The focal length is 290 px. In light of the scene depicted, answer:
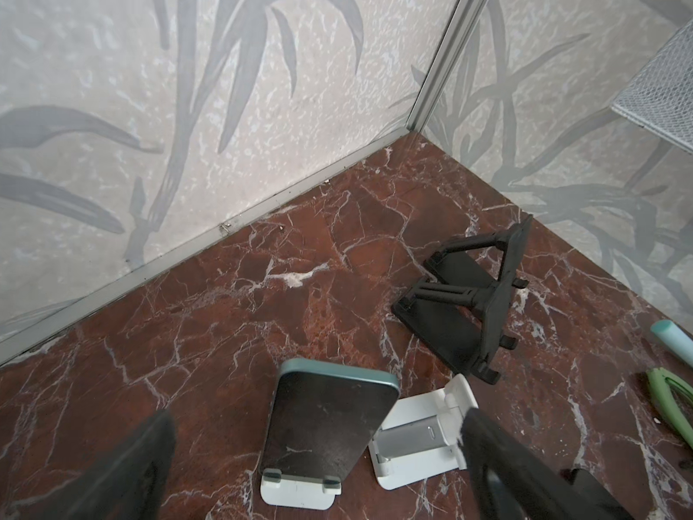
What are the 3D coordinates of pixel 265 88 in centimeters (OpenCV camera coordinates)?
(-9.5, -18.6, 32.9)

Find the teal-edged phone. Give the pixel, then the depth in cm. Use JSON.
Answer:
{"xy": [323, 445], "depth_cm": 20.4}

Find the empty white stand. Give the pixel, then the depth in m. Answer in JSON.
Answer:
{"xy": [412, 445], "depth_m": 0.257}

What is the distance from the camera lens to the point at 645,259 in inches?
21.88

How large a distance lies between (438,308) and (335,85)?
0.327 metres

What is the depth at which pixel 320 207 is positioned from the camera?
17.62 inches

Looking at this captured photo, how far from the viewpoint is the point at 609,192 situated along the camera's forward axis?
54.1 cm

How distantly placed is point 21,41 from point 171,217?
190 millimetres

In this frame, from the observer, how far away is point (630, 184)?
52.0 cm

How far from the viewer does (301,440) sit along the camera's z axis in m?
0.199

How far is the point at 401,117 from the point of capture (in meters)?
0.644

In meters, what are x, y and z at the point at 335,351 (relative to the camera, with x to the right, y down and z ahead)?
(-0.014, 0.098, 0.335)

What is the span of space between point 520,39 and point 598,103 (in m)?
0.157

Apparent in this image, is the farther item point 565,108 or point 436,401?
point 565,108

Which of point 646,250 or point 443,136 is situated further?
point 443,136

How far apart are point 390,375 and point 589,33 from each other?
0.582 meters

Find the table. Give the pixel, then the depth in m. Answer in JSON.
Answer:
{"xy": [219, 315], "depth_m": 0.318}

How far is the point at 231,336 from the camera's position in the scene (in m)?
0.310

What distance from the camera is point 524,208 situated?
0.637 metres

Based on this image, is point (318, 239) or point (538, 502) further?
point (318, 239)
